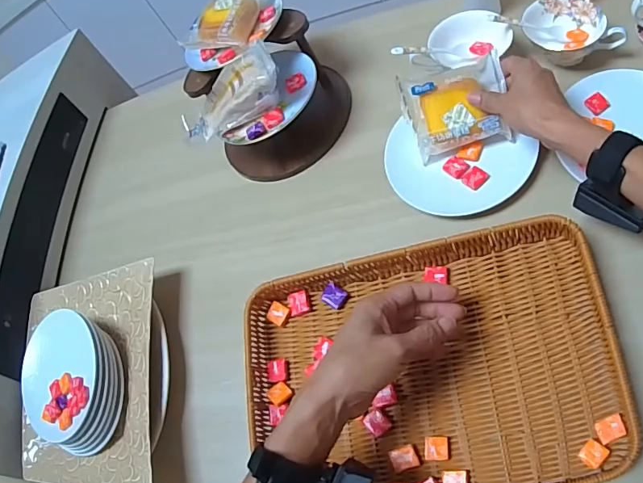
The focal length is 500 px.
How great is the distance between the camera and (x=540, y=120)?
15.47 inches

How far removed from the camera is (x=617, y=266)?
1.303 feet

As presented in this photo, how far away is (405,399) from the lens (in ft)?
1.478

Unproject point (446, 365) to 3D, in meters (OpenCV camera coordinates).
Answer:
(0.112, 0.118, 0.447)

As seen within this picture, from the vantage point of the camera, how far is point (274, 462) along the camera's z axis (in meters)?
0.342

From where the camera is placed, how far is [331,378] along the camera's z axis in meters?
0.350

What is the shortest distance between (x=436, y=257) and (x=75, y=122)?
736 mm

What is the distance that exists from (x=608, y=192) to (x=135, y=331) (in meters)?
0.551

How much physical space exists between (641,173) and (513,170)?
0.175 meters

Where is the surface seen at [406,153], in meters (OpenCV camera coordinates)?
(0.096, -0.099, 0.550)

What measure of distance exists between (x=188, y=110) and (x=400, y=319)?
605 mm

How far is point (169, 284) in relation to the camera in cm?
65.1

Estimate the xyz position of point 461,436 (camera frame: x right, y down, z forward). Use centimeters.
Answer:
(11.7, 17.9, 41.4)

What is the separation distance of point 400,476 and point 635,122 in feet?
1.414

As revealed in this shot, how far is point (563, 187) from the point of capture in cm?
46.7

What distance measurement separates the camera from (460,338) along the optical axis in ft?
1.482

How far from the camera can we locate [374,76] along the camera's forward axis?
66.9 centimetres

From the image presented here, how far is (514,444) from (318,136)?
43.5 cm
